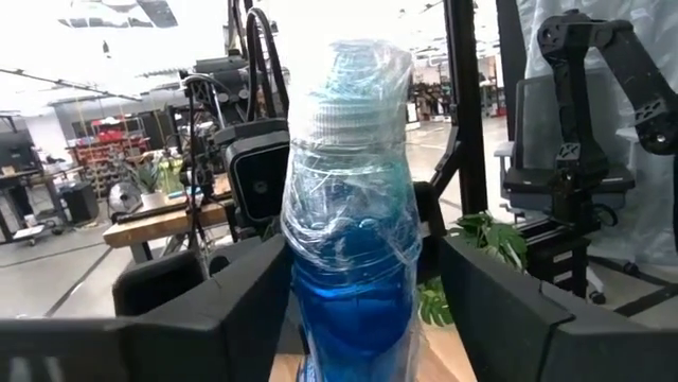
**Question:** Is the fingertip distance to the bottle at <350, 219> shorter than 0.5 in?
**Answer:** no

